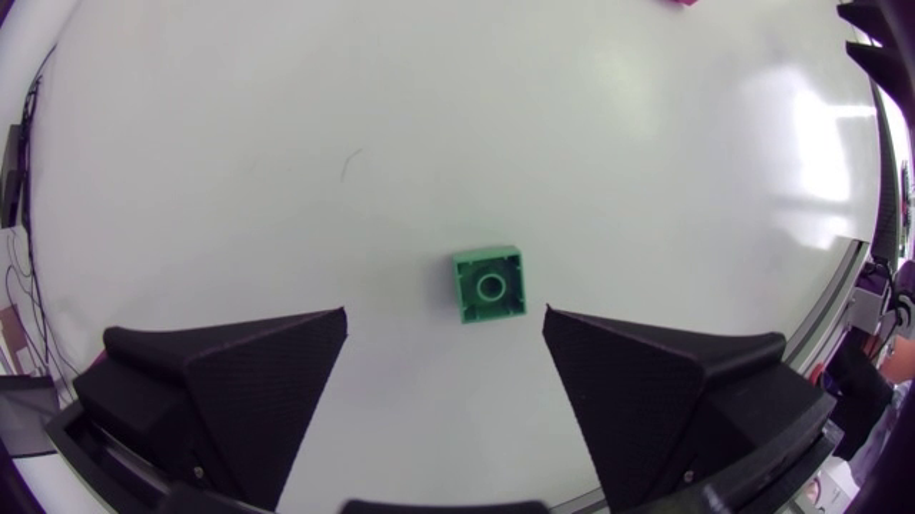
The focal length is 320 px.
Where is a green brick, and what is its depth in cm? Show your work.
Location: (488, 269)
Edge pixels: (485, 248), (493, 319)
Size in pixels = √((493 − 485)² + (319 − 248)²) = 71 px
Real size ≈ 3.6 cm
Distance from the camera = focal length × real size ÷ size in pixels = 320 × 3.6 ÷ 71 = 16.2 cm
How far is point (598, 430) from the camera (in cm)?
6.8
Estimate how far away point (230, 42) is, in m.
0.154
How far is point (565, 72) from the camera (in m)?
0.153
